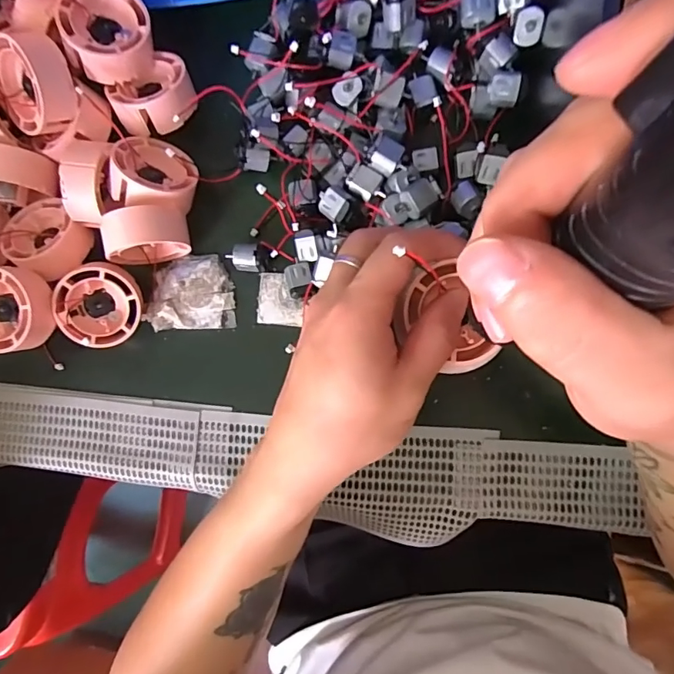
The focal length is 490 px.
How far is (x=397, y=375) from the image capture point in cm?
22.0

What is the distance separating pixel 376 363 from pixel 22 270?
0.251 meters

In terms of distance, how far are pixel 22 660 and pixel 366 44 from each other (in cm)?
109.3

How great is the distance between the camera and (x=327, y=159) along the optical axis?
1.087 ft

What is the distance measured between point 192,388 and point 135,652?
172 mm

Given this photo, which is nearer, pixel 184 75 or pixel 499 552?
pixel 184 75

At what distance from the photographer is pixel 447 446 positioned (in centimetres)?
33.3

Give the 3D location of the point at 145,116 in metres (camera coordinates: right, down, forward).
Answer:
(-0.124, -0.142, 0.317)

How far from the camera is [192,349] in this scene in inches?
13.63

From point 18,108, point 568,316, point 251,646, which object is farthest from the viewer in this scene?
point 18,108

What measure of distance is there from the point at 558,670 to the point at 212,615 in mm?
218

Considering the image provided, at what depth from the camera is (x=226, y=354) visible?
346mm

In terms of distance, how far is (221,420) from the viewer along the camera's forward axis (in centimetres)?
34.4

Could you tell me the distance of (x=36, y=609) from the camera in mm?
631

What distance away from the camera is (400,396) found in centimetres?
22.1

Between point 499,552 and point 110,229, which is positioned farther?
point 499,552

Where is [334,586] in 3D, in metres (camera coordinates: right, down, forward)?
(-0.002, 0.222, 0.419)

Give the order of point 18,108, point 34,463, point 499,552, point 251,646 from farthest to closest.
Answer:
1. point 499,552
2. point 34,463
3. point 18,108
4. point 251,646

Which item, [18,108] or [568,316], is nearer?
[568,316]

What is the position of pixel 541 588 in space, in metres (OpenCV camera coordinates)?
(0.170, 0.211, 0.403)

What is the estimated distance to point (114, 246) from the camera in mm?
312

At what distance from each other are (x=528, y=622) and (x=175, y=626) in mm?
250

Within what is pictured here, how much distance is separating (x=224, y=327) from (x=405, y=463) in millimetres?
160
